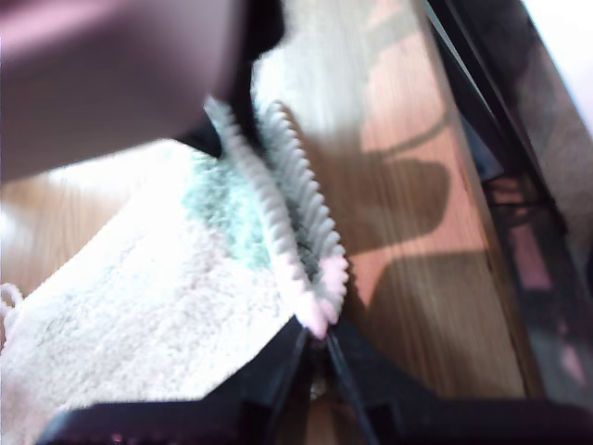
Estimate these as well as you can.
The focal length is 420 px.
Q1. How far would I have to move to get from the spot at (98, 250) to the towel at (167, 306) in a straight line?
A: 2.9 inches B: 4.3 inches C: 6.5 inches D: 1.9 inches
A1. A: 2.9 inches

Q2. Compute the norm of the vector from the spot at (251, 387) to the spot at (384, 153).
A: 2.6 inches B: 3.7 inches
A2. B: 3.7 inches

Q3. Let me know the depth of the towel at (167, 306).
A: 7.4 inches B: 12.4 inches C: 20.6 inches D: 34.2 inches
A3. A: 7.4 inches

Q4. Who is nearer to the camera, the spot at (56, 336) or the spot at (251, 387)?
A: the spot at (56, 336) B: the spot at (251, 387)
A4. B: the spot at (251, 387)

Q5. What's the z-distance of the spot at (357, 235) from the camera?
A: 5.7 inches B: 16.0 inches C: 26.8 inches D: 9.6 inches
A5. A: 5.7 inches

